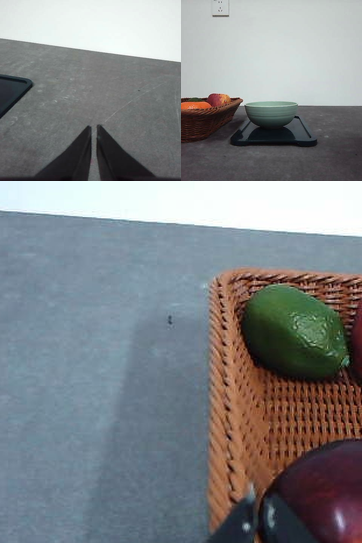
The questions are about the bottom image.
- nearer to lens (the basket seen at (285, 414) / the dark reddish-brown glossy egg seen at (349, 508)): the dark reddish-brown glossy egg
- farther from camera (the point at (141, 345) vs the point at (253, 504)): the point at (141, 345)
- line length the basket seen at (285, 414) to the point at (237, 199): 436 mm
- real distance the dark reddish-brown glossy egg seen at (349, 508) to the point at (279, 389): 173 mm
